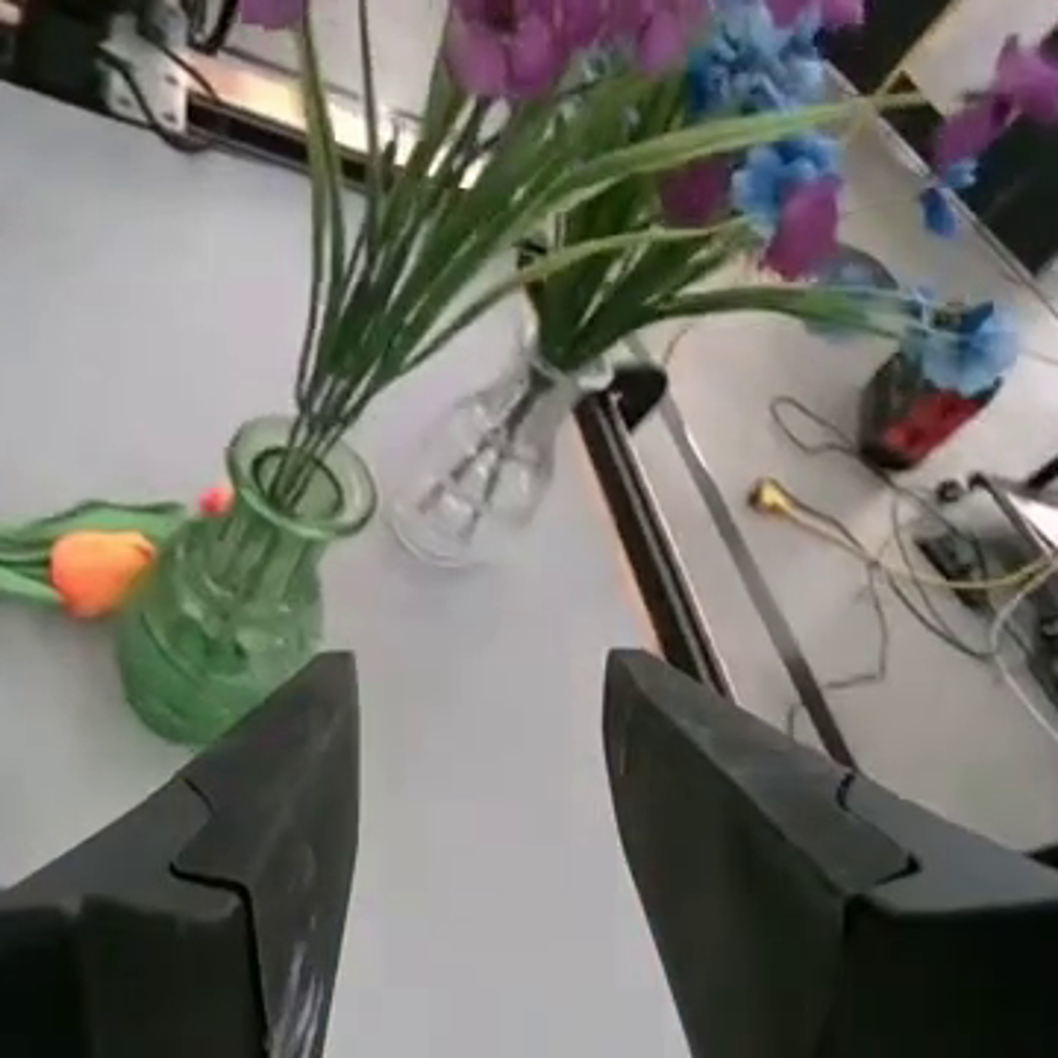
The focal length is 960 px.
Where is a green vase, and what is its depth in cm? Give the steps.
Position in the image: (221, 615)
Endpoints: (174, 539), (319, 634)
Apparent span = sqrt((319 - 174)^2 + (634 - 539)^2) = 173 px
Real span ≈ 6.3 cm
Depth = focal length * real span / apparent span = 960 * 6.3 / 173 = 35.0 cm
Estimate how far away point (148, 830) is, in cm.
6.5
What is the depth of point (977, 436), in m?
3.549
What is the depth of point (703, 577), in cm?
232.9
